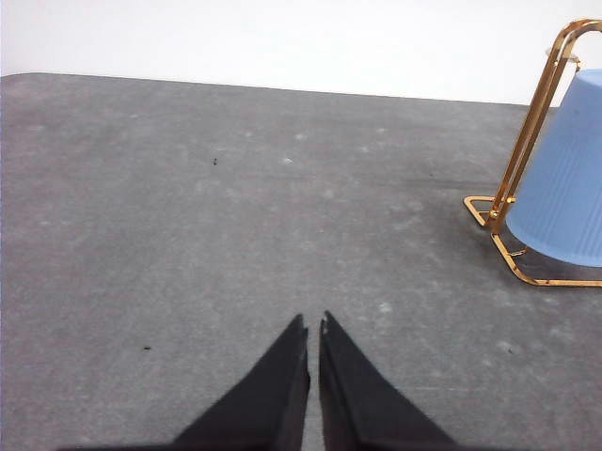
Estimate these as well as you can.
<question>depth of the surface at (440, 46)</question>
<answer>approx. 0.666 m</answer>
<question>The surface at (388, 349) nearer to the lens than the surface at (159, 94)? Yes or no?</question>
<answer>yes</answer>
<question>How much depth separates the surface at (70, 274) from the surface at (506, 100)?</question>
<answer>approx. 0.425 m</answer>
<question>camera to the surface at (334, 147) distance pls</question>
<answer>approx. 0.515 m</answer>
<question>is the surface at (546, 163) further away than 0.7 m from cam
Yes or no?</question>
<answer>no</answer>
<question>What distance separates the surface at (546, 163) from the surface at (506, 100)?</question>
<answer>approx. 0.496 m</answer>
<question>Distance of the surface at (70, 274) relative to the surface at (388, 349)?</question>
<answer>approx. 0.217 m</answer>
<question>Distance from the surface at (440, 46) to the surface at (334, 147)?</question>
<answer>approx. 0.292 m</answer>
